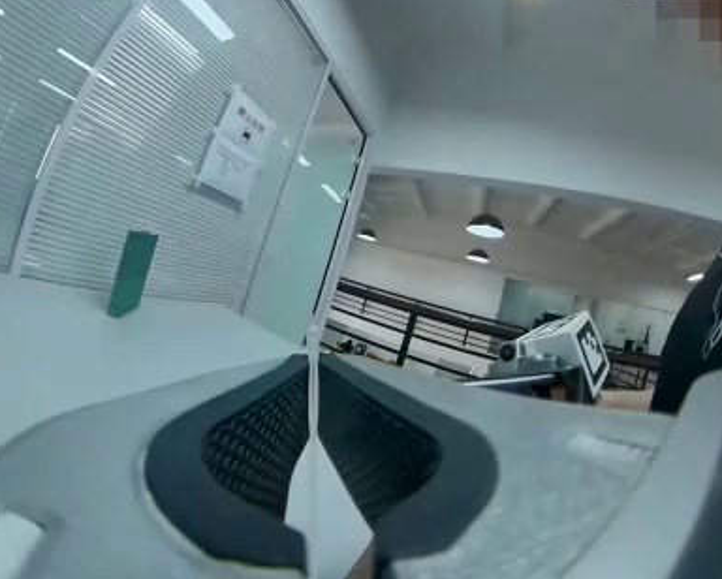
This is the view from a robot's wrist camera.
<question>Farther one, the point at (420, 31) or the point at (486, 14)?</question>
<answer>The point at (420, 31)</answer>
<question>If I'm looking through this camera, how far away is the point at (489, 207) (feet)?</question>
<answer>18.1 feet</answer>
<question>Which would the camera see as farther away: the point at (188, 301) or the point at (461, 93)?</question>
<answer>The point at (461, 93)</answer>
